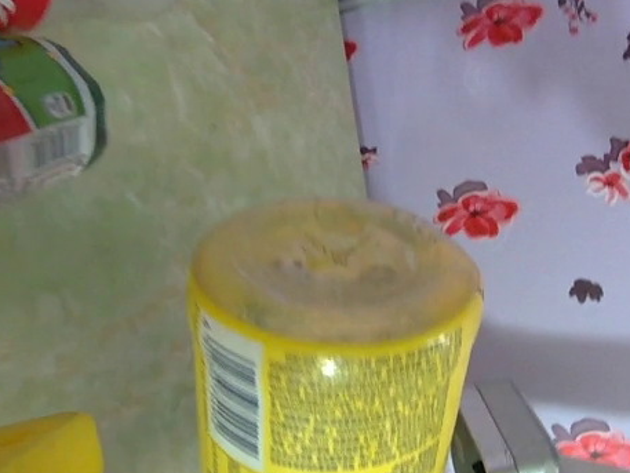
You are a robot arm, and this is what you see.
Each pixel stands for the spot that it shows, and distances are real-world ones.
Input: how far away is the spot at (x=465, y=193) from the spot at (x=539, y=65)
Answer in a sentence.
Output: As the crow flies, the spot at (x=539, y=65) to the spot at (x=465, y=193) is 0.203 m.
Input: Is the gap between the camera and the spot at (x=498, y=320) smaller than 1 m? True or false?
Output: true
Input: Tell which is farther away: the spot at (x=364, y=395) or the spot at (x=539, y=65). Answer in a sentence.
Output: Out of the spot at (x=364, y=395) and the spot at (x=539, y=65), the one further from the camera is the spot at (x=539, y=65).
